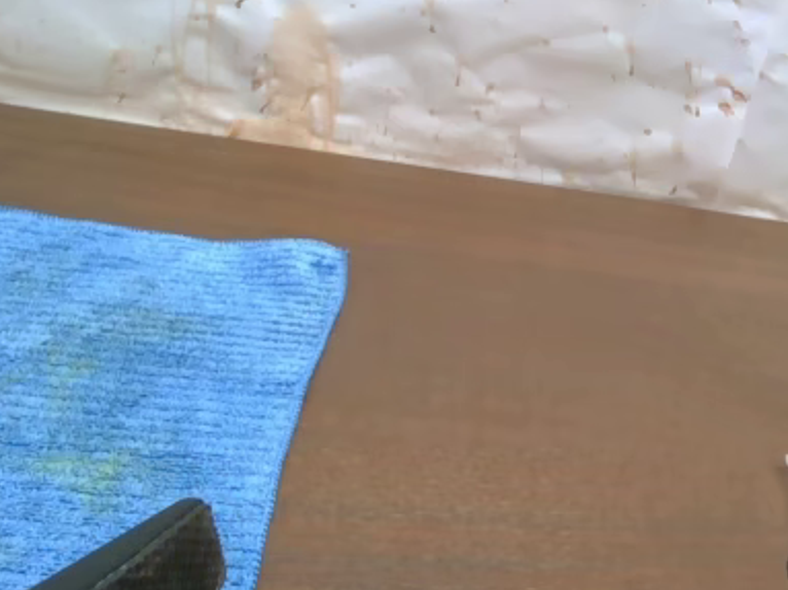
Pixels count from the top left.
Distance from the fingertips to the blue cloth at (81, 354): 307 millimetres.
